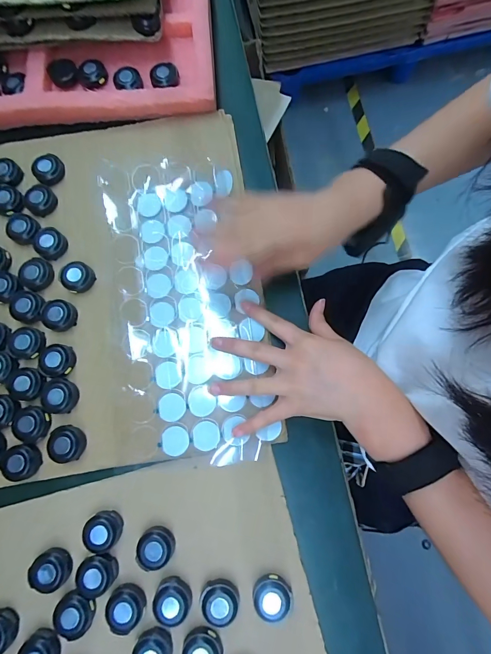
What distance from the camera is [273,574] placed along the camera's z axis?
272 millimetres

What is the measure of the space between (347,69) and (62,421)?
137.9cm

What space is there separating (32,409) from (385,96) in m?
1.52

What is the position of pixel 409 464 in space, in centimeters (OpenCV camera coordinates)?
(12.5, 10.5, 25.2)

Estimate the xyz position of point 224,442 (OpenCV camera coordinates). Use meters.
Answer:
(-0.019, 0.102, 0.292)

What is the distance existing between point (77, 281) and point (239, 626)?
32.6cm

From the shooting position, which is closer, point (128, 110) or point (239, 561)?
point (239, 561)

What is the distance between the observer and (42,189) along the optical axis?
338 mm

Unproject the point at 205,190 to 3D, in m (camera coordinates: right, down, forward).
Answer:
(-0.040, -0.137, 0.333)

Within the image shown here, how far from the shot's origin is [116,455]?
29.3 centimetres

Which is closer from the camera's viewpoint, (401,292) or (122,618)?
(122,618)

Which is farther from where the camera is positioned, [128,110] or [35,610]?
[128,110]

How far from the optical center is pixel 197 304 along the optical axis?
0.32 m

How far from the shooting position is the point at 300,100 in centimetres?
119.8

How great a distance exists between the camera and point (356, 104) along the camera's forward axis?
124.5cm

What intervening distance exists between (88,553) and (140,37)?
1.632ft

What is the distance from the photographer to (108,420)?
0.977 ft

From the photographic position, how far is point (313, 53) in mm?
1061

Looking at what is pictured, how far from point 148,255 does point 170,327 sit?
0.254ft

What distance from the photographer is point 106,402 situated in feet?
0.98

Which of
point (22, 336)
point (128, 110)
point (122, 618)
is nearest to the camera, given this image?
point (122, 618)

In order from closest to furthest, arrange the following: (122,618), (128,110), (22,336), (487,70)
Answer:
1. (122,618)
2. (22,336)
3. (128,110)
4. (487,70)

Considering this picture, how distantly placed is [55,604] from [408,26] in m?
1.52
